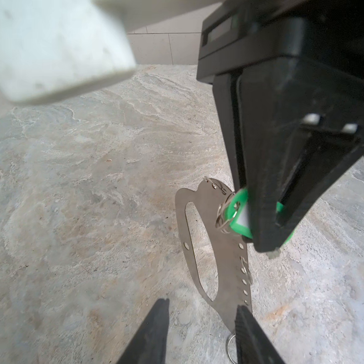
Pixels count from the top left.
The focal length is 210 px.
Q: How far in front of the tool tip does the green key located at (235, 212) sit along the gripper's pointing direction, ignoring sideways offset? Use a full sentence.
A: In the pointing direction, the distance still to close between the jaws and the green key located at (235, 212) is 2.1 cm.
Q: How far vertically does the green key located at (235, 212) sit from the gripper's forward line, in the gripper's own frame? Use a full sentence.
A: Viewed through the wrist-mounted camera, the green key located at (235, 212) is displaced vertically from the gripper's boresight by 3.4 cm up.
Q: From the wrist camera view, is the green key located at (235, 212) on the gripper's left side?
A: no
